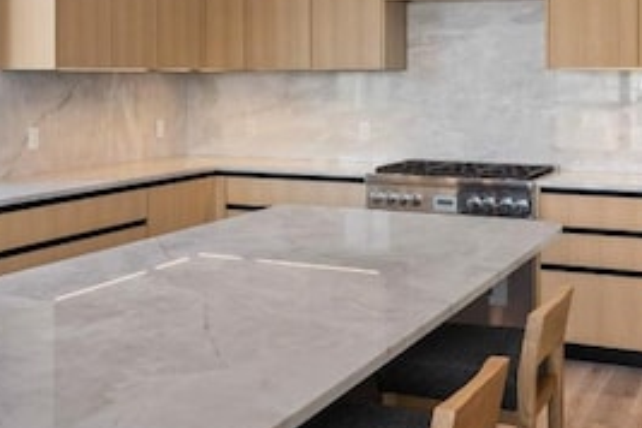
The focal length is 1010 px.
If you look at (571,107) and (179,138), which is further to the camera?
(179,138)

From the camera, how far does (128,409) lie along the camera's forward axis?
153 centimetres

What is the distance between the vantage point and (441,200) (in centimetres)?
498

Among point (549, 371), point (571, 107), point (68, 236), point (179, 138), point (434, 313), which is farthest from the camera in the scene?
point (179, 138)

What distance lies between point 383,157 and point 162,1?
154cm

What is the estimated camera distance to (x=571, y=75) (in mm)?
5390

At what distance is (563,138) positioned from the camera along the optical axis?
542 centimetres

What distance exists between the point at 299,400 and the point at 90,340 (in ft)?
1.76

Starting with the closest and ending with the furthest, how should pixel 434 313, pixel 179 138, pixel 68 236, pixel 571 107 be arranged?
pixel 434 313, pixel 68 236, pixel 571 107, pixel 179 138

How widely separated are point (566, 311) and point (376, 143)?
3459 millimetres

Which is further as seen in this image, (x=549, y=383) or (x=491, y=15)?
(x=491, y=15)

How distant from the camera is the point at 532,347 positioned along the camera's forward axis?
7.43ft

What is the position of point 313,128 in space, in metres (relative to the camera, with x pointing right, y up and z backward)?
(-0.05, 0.51, -6.07)

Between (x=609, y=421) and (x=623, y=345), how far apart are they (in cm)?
81

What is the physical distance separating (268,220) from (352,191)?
197 cm

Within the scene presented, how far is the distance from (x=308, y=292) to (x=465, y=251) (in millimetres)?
652

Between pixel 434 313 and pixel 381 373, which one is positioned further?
pixel 381 373

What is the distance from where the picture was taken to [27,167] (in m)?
5.11

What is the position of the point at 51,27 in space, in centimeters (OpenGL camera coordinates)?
(-126, 88, -469)

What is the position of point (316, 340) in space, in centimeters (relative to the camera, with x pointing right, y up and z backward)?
(-1, -24, -192)

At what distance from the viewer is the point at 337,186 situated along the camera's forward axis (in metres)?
5.34

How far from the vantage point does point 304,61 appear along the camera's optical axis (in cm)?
565

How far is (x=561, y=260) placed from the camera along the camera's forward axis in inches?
192
